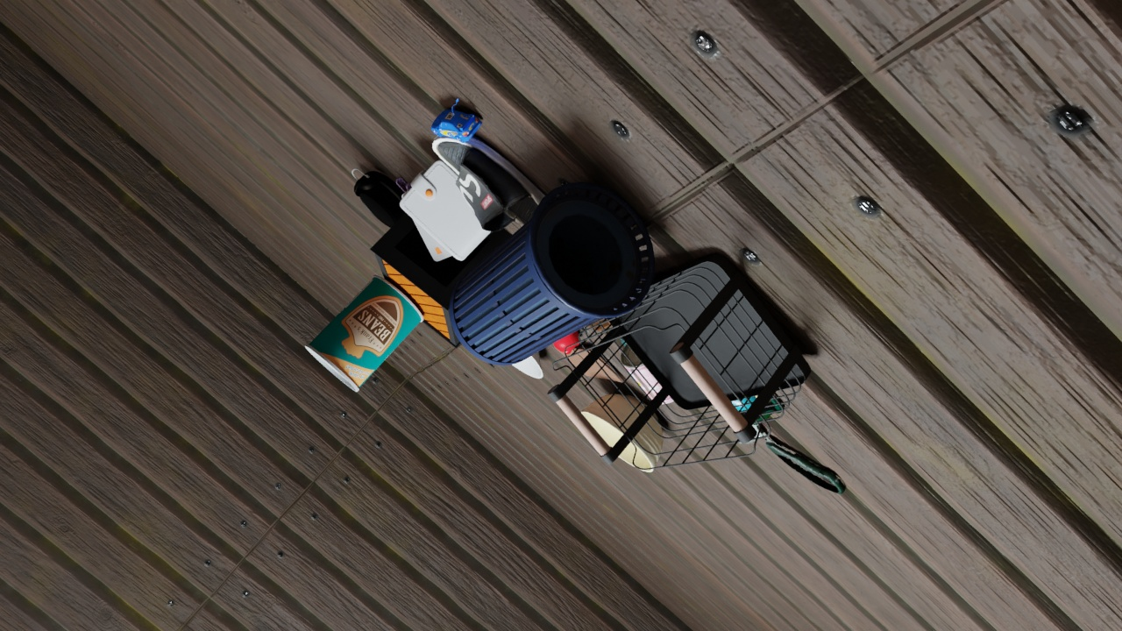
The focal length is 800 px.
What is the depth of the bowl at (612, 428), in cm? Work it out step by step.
Endpoints: (596, 400), (657, 466)
Physical span ≈ 14.9 cm
Span in pixels = √((657 - 596)² + (466 - 400)²) = 90 px
Distance from the camera = focal length · physical span / span in pixels = 800 · 14.9 / 90 = 132.4 cm
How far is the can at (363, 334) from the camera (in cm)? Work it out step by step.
Endpoints: (401, 292), (329, 371)
Physical span ≈ 15.9 cm
Span in pixels = √((401 - 329)² + (371 - 292)²) = 107 px
Distance from the camera = focal length · physical span / span in pixels = 800 · 15.9 / 107 = 118.9 cm
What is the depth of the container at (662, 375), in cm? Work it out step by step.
Endpoints: (587, 442), (777, 312)
Physical span ≈ 23.8 cm
Span in pixels = √((777 - 587)² + (442 - 312)²) = 230 px
Distance from the camera = focal length · physical span / span in pixels = 800 · 23.8 / 230 = 82.8 cm
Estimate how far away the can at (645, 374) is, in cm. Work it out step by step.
Endpoints: (622, 346), (670, 404)
Physical span ≈ 9.7 cm
Span in pixels = √((670 - 622)² + (404 - 346)²) = 75 px
Distance from the camera = focal length · physical span / span in pixels = 800 · 9.7 / 75 = 103.5 cm
